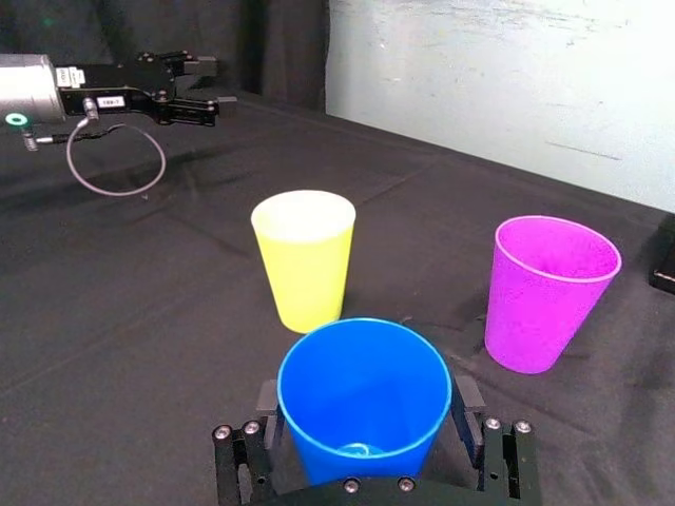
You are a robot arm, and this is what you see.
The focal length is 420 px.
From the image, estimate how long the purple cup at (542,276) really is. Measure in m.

0.092 metres

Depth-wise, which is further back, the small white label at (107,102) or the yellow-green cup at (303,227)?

the small white label

